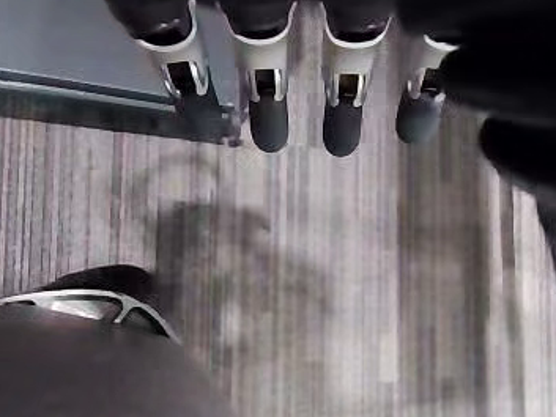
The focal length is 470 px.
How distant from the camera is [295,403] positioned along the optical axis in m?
0.600

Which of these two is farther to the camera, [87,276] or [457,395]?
[457,395]

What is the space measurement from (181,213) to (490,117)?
0.539 meters

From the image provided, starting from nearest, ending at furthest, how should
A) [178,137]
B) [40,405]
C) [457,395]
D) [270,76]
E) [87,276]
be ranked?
[40,405], [270,76], [87,276], [178,137], [457,395]

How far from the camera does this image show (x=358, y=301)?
0.646m

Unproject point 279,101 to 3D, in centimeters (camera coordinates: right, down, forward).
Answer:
(0.1, -3.7, 17.3)

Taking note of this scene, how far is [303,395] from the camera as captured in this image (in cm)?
60.5

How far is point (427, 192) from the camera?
2.310 ft

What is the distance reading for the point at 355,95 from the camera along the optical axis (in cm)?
17.3

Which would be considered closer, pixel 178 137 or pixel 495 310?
pixel 178 137

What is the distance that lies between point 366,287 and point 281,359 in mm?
155

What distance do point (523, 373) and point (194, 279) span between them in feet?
1.795

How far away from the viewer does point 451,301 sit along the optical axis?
2.275ft

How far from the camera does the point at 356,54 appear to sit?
0.456 feet

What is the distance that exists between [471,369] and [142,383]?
2.189 ft

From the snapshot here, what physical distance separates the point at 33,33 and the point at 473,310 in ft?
2.120

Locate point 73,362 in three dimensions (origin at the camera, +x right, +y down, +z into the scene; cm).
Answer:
(-6.3, 4.8, 15.1)

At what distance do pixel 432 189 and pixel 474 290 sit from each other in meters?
0.172

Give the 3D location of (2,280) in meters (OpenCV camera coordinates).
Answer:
(-0.284, 0.078, 0.524)

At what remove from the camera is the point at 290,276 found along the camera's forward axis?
0.622 metres

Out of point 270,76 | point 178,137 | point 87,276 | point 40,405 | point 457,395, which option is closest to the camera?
point 40,405

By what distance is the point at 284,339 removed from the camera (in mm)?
607

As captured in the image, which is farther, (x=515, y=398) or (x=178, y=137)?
(x=515, y=398)
